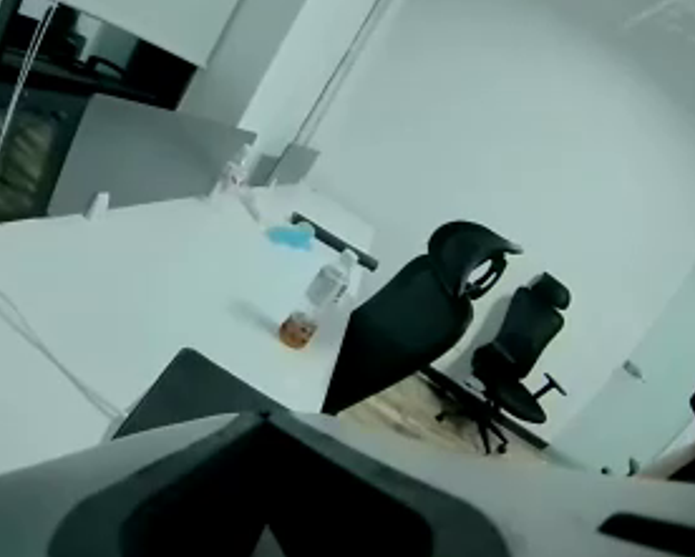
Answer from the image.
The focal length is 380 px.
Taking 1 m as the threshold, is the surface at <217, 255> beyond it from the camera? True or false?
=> False
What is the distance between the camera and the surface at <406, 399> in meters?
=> Around 2.30 m
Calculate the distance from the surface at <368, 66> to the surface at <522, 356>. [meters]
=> Around 1.91 m
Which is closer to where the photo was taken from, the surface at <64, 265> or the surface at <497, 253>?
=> The surface at <64, 265>
